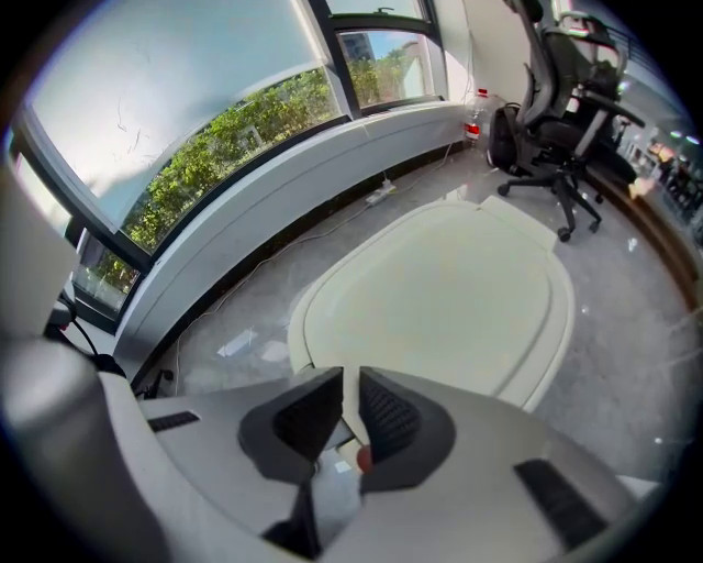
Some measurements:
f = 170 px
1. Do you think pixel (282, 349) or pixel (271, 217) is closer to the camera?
pixel (282, 349)
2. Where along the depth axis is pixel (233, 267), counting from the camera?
around 80.3 cm
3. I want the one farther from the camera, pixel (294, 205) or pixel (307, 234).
pixel (307, 234)
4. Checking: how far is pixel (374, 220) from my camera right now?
around 78.4 cm
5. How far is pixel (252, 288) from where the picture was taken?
around 79.7 cm
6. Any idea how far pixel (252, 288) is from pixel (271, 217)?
around 38.7 cm
